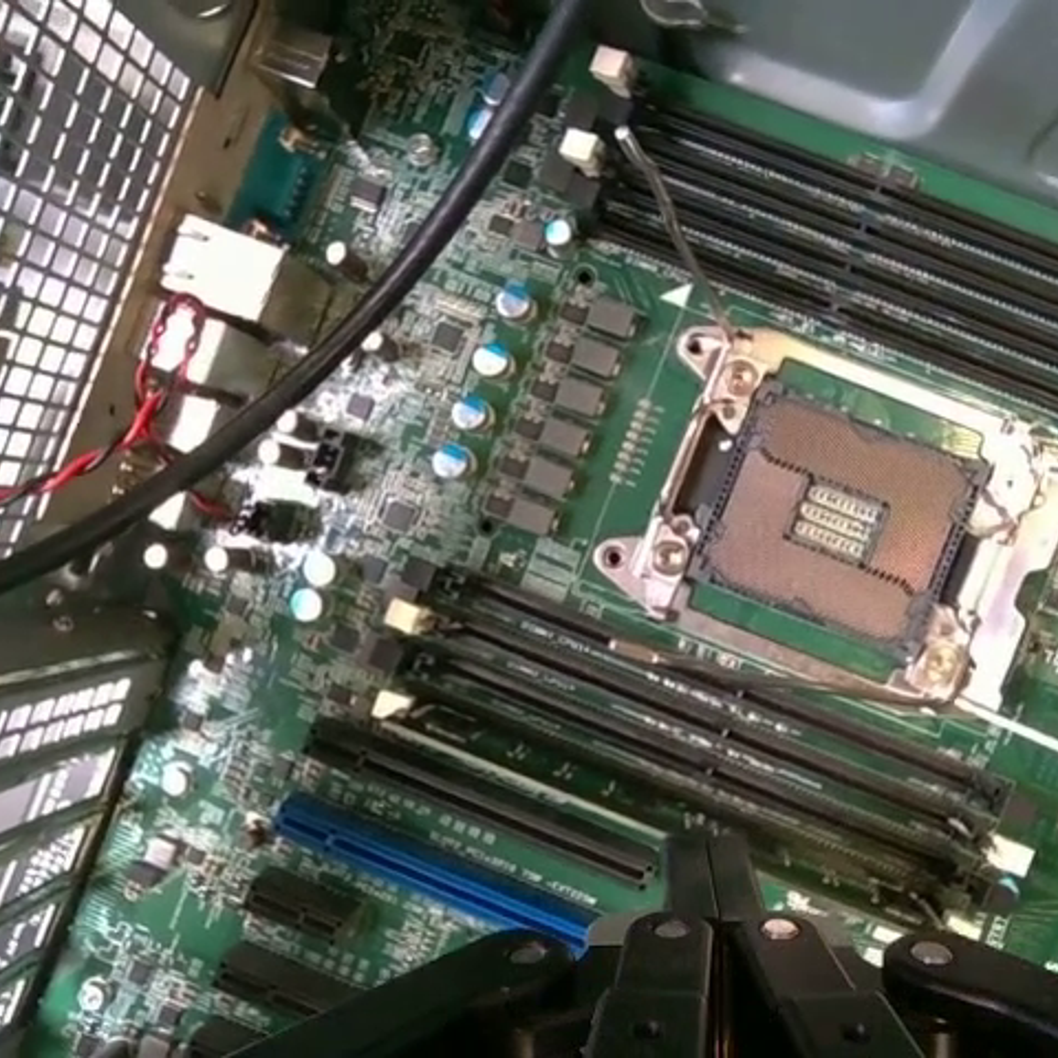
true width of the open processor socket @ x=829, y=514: 0.085 m.
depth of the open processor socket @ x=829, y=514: 0.211 m.
